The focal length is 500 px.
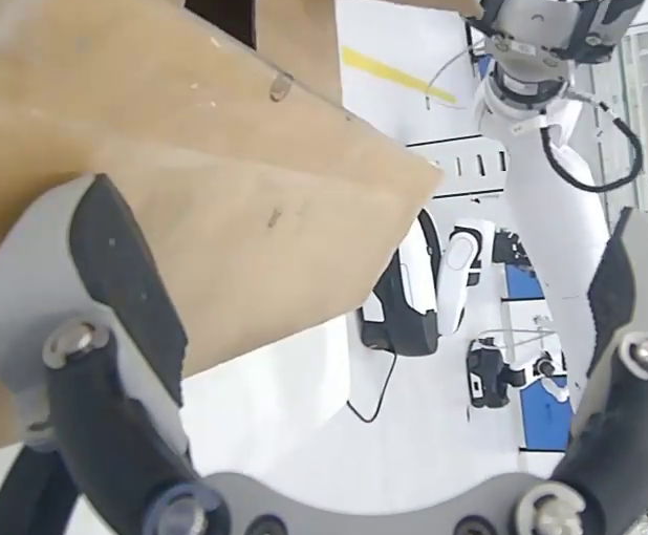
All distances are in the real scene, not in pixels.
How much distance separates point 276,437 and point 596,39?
499 mm

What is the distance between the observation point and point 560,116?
0.414m

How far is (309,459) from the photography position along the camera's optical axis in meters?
1.940

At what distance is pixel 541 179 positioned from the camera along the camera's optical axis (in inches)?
18.09

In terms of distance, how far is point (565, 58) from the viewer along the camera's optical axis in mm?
317

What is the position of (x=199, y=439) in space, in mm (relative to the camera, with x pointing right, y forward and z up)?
(-107, 473, -148)

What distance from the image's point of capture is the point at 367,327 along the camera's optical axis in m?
2.395

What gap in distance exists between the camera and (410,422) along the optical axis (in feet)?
10.093

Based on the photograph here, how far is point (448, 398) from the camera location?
389.4cm

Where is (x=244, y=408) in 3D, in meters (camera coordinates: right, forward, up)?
(-0.078, 0.535, -0.139)

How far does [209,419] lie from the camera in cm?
48.6

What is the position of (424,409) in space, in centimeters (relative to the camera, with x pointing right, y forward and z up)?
(64.9, 333.7, -90.6)

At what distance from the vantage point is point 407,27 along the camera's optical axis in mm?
3681

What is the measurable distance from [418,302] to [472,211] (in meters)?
1.075
